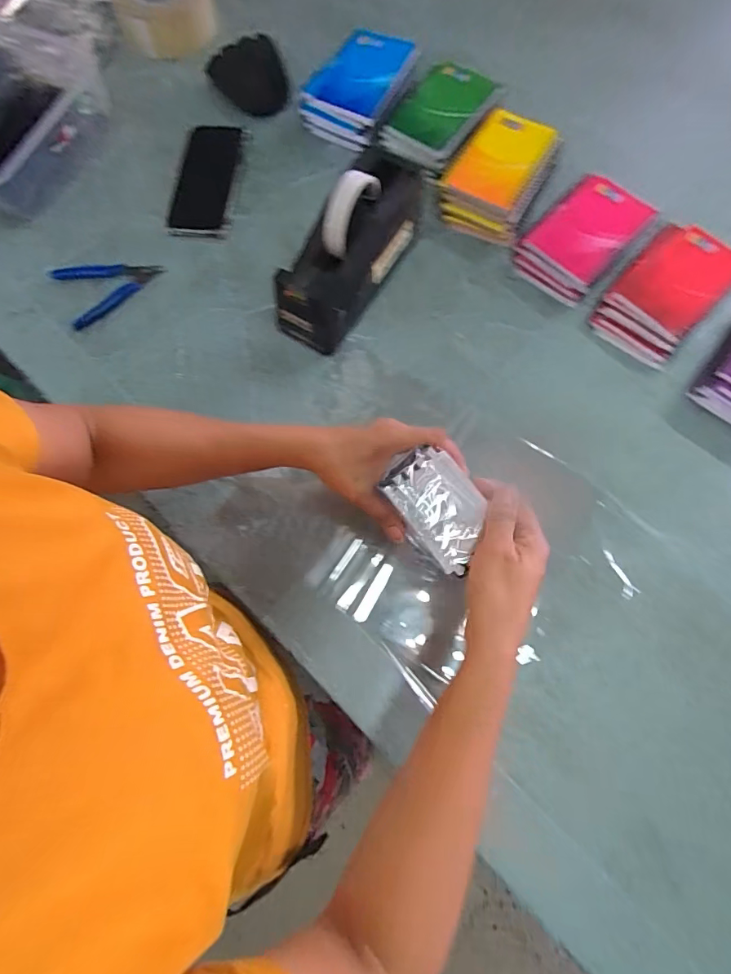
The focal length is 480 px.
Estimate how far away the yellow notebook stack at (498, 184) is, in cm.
57.3
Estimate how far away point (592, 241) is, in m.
0.53
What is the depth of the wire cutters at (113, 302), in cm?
59.9
